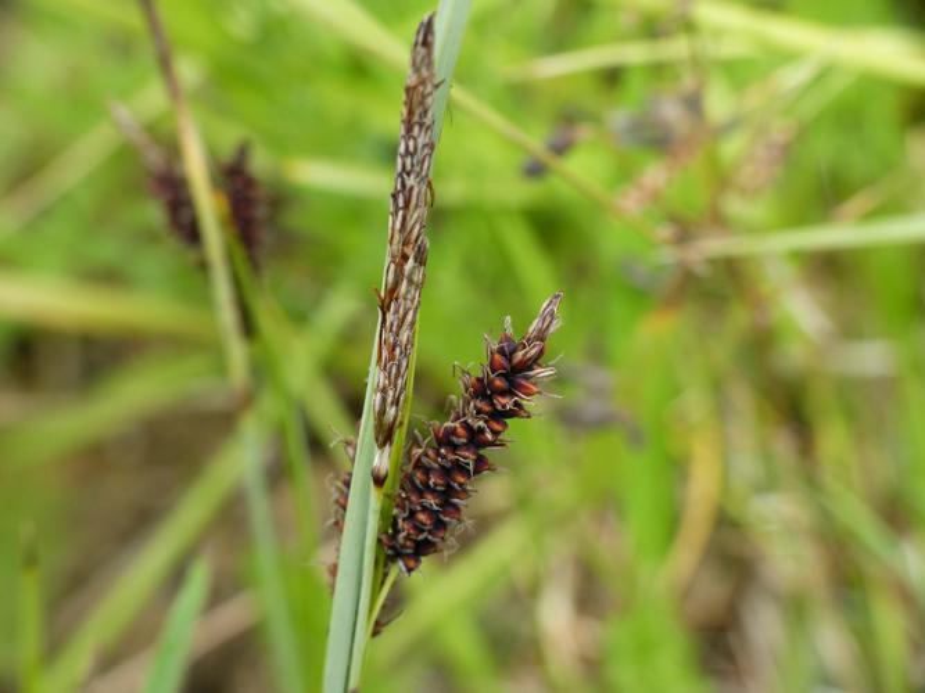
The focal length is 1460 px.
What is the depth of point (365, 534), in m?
0.12
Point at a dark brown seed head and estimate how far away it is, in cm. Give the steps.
Location: (466, 441)
Endpoints: (394, 560), (558, 294)
Size in the image = √((558 - 394)² + (560 - 294)²) = 312 px
Real size ≈ 2.5 cm
Depth = focal length × real size / size in the image = 1460 × 2.5 / 312 = 11.7 cm
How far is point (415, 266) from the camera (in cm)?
11.2
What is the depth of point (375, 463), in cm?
12.0
